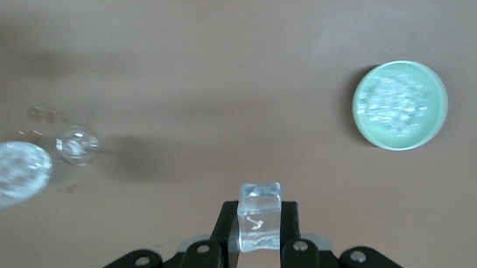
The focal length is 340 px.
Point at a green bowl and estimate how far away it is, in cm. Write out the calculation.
Location: (399, 103)
Edges: (353, 105), (447, 105)
Span in pixels = 447 - 353 = 94 px
True span ≈ 14.0 cm
Distance from the camera = focal length * true span / span in pixels = 340 * 14.0 / 94 = 50.6 cm
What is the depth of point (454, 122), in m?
0.56
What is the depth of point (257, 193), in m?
0.15
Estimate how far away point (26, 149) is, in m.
0.44
